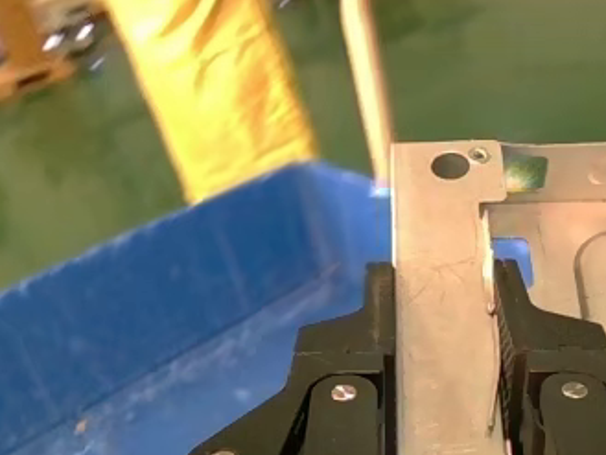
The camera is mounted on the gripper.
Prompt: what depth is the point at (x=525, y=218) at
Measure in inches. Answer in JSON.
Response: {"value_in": 7.7}

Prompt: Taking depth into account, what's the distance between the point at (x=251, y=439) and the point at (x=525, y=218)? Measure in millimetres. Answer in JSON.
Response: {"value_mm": 110}

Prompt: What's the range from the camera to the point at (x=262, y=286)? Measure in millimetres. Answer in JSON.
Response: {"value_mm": 516}

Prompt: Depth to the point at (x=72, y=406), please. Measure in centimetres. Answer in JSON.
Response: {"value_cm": 45.8}

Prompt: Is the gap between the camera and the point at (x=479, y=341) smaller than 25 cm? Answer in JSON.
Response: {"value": true}

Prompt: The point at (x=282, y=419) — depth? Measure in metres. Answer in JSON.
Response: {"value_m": 0.116}

